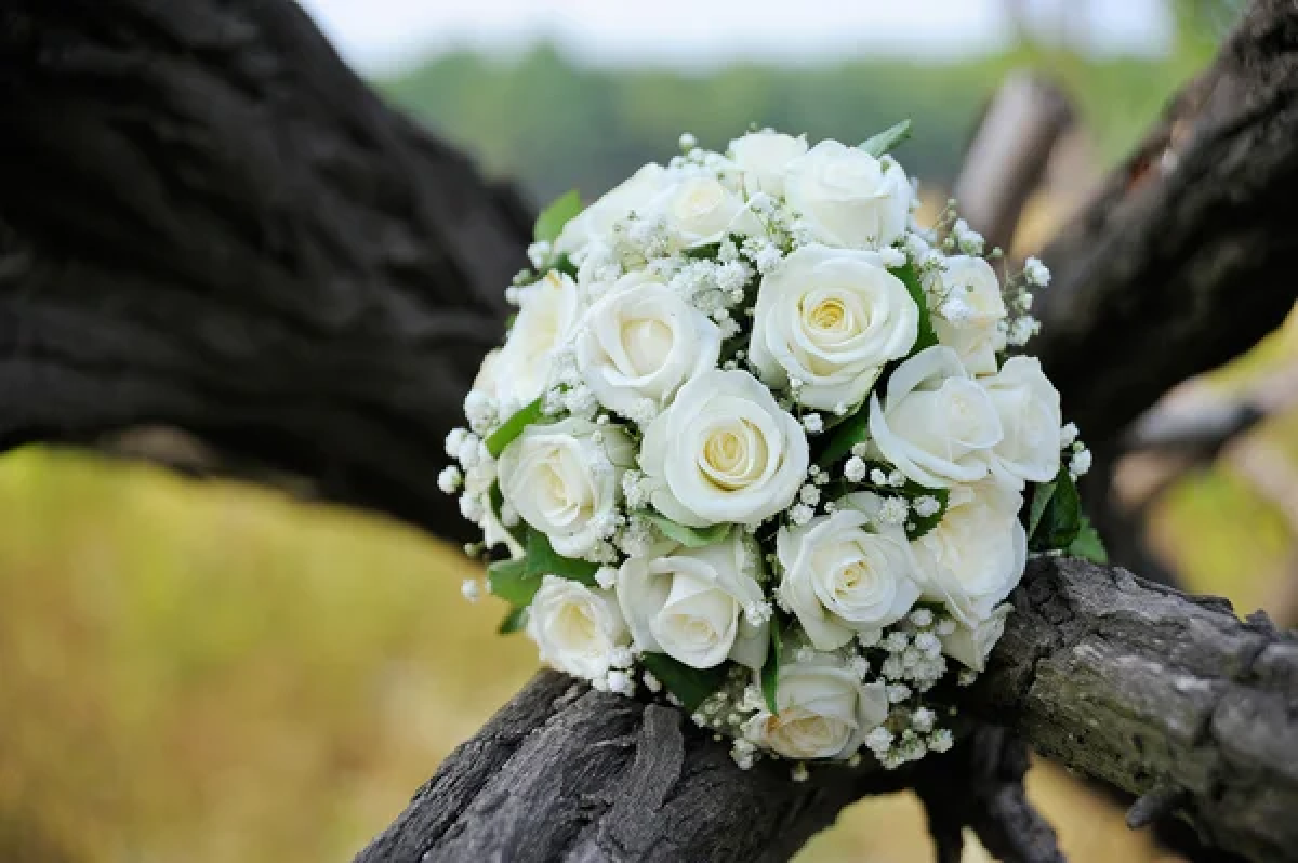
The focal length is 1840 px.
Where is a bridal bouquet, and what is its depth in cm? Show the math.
Location: (766, 448)
Edge pixels: (617, 189), (942, 747)
Size in pixels = √((942 - 617)² + (747 - 189)²) = 646 px
True size ≈ 23.4 cm
Distance from the camera = focal length × true size / size in pixels = 1840 × 23.4 / 646 = 66.7 cm
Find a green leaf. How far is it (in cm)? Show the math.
Location: (920, 303)
Edge pixels: (907, 264), (929, 347)
Size in pixels = √((929 - 907)² + (347 - 264)²) = 86 px
True size ≈ 3.1 cm
Distance from the camera = focal length × true size / size in pixels = 1840 × 3.1 / 86 = 66.3 cm
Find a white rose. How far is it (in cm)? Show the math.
Location: (831, 325)
Edge pixels: (756, 364), (905, 286)
Size in pixels = √((905 - 756)² + (364 - 286)²) = 168 px
True size ≈ 5.9 cm
Distance from the camera = focal length × true size / size in pixels = 1840 × 5.9 / 168 = 64.6 cm
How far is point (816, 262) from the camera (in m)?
0.655
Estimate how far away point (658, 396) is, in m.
0.656
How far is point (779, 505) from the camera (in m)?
0.631
